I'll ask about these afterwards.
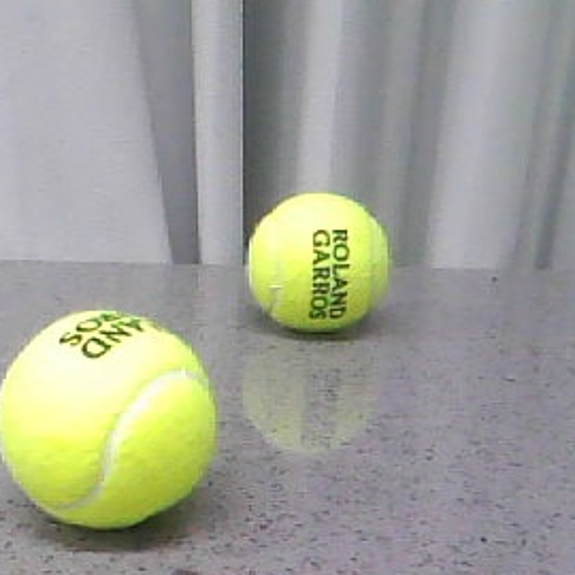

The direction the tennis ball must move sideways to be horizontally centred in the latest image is right.
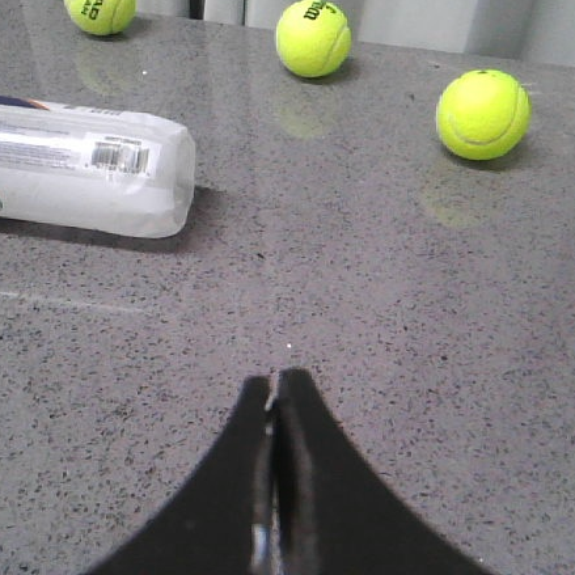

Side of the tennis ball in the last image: right.
